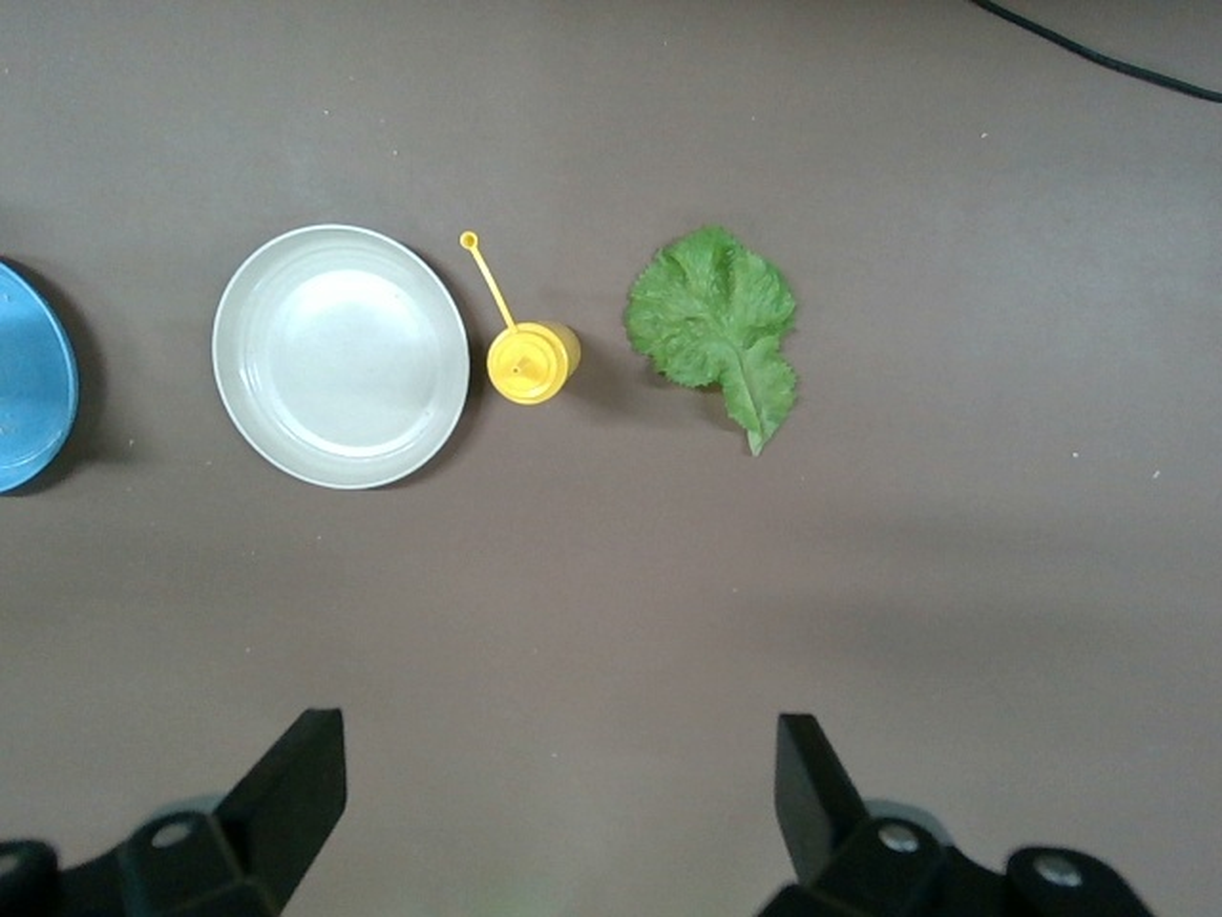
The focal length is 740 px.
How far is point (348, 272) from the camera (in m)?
0.56
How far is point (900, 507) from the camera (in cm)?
58.0
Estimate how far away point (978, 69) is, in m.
0.52
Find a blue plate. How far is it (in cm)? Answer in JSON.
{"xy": [35, 352], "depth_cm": 57.4}
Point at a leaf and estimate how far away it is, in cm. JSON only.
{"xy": [711, 306], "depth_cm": 54.7}
